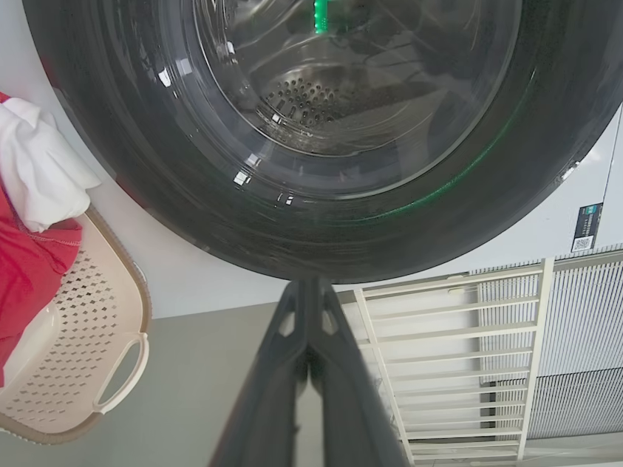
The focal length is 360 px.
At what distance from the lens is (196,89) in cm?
38.2

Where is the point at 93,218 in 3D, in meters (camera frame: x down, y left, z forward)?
(-0.019, 0.276, 0.451)

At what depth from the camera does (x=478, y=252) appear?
0.418 meters

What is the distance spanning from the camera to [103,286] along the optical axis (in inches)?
19.63

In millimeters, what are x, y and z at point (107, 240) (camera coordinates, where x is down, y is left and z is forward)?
(9, 267, 466)

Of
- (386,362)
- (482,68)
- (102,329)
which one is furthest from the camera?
(386,362)

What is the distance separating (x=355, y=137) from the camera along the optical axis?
1.355 feet

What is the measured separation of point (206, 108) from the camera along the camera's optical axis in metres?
0.394

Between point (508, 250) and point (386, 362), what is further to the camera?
point (386, 362)

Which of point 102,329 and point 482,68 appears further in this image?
point 102,329

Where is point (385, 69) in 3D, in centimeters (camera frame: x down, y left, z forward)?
(-16.7, -7.5, 37.6)

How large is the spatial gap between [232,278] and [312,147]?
0.205 metres

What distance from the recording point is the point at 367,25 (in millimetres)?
356

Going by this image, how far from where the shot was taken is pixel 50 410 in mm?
403

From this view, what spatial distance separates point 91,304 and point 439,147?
1.670ft

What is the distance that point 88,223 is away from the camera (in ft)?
1.486

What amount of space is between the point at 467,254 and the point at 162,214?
0.352m

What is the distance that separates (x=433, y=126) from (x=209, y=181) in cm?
24.9

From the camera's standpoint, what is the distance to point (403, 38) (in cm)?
35.5

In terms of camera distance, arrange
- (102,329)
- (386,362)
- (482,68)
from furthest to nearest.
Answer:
(386,362) > (102,329) > (482,68)

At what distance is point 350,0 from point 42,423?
55.3 cm

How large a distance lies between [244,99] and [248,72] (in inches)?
1.12

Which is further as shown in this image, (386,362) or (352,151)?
(386,362)
